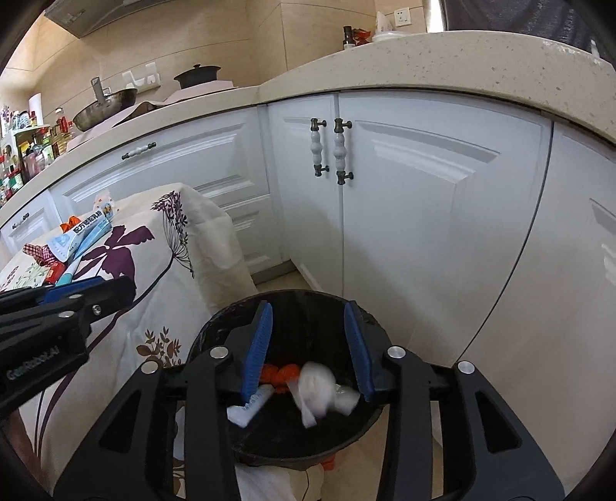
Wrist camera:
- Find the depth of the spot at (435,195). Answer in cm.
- about 25.6 cm
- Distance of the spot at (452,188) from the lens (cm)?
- about 22.9 cm
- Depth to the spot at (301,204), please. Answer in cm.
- about 66.9 cm
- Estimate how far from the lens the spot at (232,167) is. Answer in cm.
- about 70.6 cm
